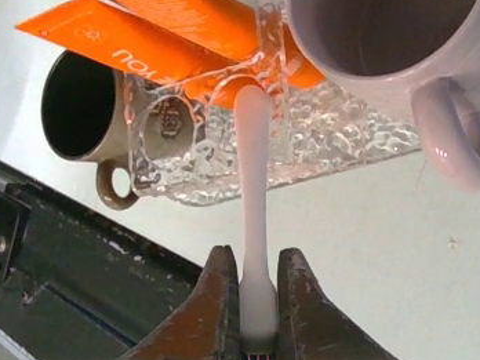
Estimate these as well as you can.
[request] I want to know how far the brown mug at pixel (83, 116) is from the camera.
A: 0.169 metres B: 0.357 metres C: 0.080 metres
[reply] B: 0.357 metres
